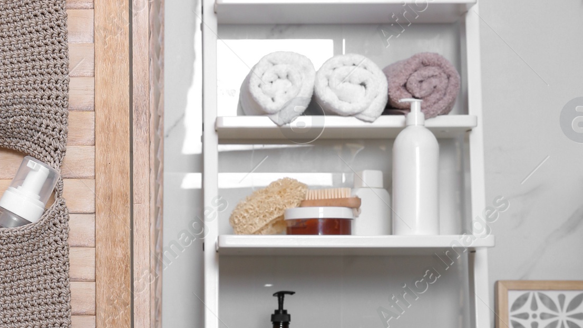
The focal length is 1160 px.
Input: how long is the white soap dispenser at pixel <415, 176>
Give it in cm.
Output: Approx. 16.8 cm.
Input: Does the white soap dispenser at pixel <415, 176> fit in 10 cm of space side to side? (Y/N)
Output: Y.
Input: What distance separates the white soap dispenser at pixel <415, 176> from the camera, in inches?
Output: Approx. 56.9 in.
